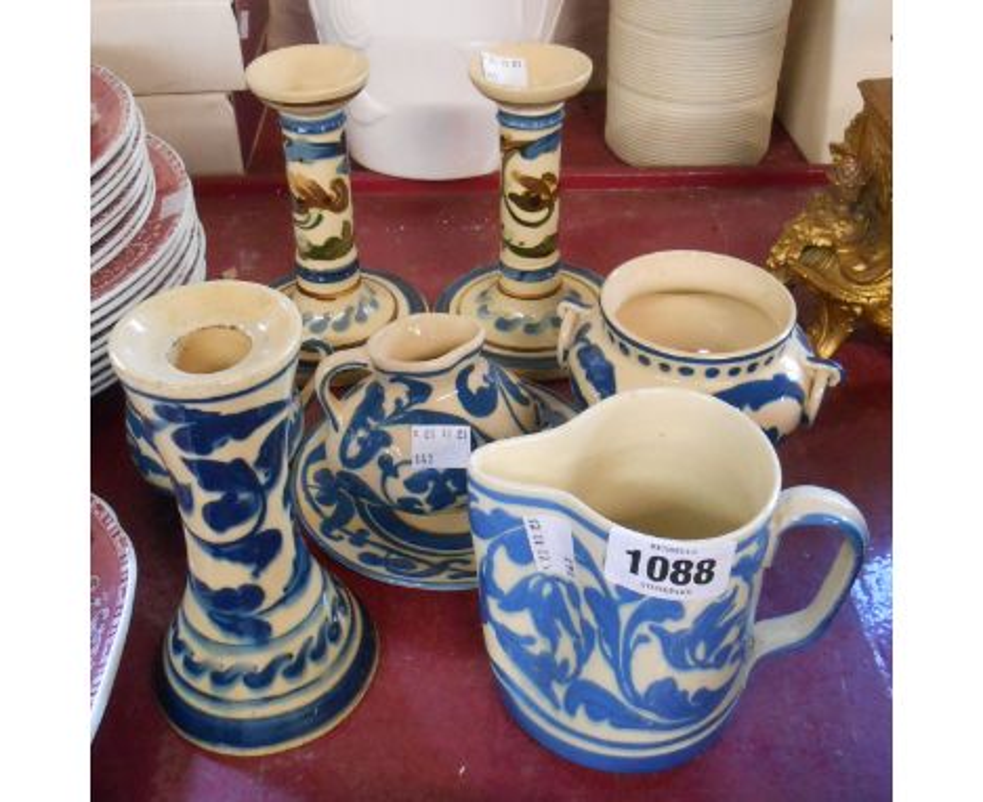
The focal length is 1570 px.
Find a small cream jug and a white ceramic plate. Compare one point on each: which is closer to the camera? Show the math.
Small cream jug: pixel (641, 574), depth ≈ 43.9 cm
White ceramic plate: pixel (108, 603), depth ≈ 49.0 cm
Depths: 43.9 < 49.0
Answer: small cream jug
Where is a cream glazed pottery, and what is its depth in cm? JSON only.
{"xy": [240, 521], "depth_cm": 47.3}
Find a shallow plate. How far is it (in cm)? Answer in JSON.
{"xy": [379, 523], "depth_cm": 57.8}
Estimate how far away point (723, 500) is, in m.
0.481
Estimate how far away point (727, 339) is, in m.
0.587
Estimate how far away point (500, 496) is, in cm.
45.4
